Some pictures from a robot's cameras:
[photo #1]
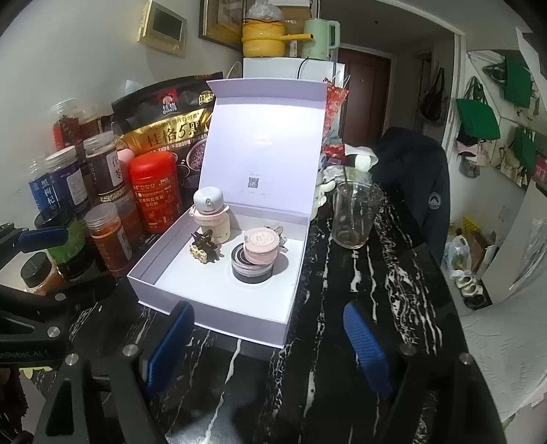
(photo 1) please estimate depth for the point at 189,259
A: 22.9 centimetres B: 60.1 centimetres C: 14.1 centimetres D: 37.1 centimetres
D

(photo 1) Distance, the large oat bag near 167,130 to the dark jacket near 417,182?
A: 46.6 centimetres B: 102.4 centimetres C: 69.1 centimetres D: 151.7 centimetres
C

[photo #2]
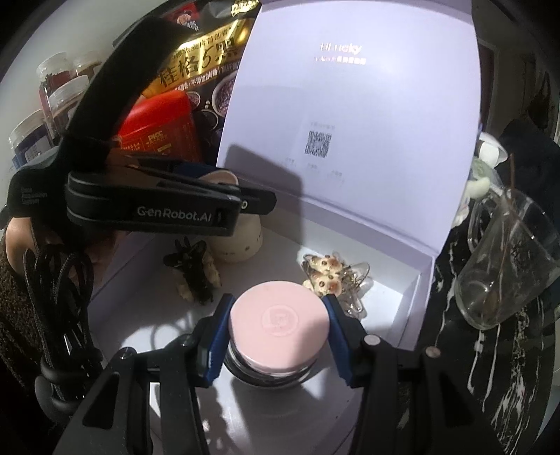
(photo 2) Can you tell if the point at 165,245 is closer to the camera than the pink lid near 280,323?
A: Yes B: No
B

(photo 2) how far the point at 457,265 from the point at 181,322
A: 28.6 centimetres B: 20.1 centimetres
A

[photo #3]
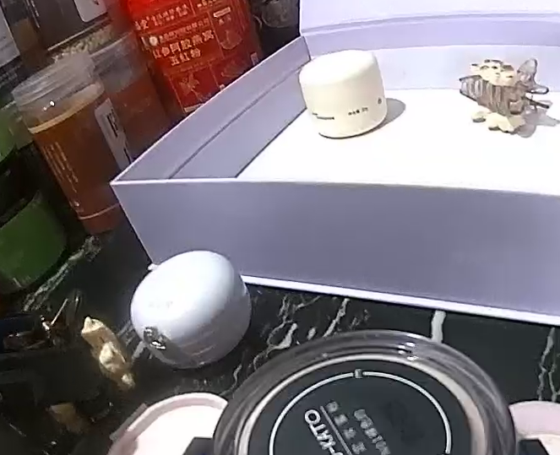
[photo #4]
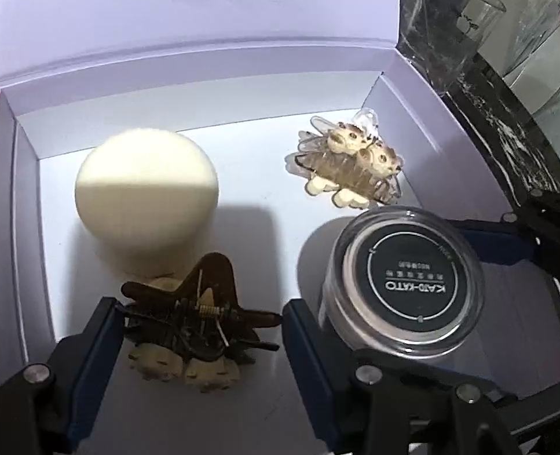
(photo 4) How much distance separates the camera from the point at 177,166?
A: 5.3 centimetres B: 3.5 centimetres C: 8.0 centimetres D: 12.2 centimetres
D

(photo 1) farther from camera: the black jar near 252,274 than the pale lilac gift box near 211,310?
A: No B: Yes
B

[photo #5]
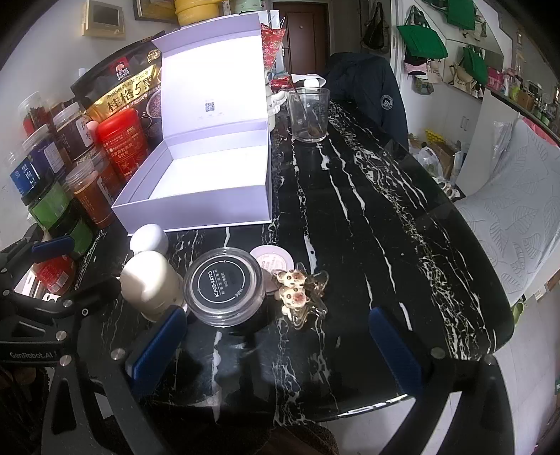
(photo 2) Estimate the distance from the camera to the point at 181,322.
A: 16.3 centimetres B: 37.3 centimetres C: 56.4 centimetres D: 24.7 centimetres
A

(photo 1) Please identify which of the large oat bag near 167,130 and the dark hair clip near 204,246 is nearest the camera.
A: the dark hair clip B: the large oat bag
A

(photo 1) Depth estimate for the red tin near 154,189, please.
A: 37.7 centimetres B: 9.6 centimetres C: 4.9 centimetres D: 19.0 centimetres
A

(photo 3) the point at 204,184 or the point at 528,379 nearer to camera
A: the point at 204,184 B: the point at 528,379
B

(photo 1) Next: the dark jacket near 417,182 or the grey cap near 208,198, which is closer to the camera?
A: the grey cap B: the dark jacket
A

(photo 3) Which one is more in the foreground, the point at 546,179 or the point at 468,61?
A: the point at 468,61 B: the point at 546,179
B

